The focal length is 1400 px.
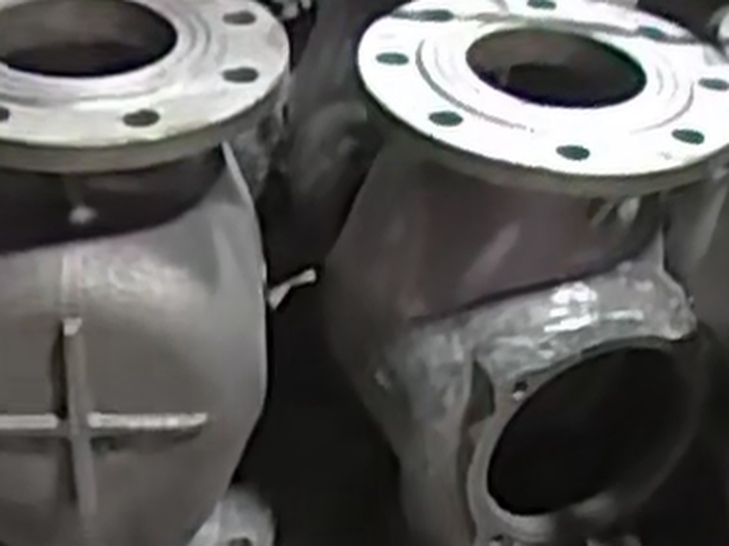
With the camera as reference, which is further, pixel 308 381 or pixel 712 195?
pixel 308 381

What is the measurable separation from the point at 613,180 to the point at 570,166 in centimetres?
2.5

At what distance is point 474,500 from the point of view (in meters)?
0.798

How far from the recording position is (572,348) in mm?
764

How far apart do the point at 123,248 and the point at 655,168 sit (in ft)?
0.902

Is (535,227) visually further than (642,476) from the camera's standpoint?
No

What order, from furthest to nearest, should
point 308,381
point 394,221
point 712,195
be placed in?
point 308,381 > point 712,195 > point 394,221

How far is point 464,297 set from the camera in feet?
2.555

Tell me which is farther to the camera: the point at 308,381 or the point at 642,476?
the point at 308,381

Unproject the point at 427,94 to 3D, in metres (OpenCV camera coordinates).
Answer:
(0.034, -0.094, 0.743)

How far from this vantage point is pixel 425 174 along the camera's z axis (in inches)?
29.50

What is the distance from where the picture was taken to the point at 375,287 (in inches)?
33.56

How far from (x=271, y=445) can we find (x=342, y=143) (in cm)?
50.3

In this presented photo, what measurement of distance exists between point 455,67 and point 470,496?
24.2 centimetres

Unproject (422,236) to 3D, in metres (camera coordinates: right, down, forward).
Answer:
(0.032, -0.020, 0.789)

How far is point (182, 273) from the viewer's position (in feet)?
2.414

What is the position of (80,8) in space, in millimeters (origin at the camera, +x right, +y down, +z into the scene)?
(-155, -145, 802)

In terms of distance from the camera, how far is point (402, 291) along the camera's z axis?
2.657ft

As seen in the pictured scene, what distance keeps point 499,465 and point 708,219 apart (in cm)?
22.0

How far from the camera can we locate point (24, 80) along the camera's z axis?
0.719 metres

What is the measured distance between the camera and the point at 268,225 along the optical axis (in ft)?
4.014

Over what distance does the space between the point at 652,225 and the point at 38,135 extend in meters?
0.335

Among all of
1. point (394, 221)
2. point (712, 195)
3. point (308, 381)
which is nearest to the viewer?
point (394, 221)
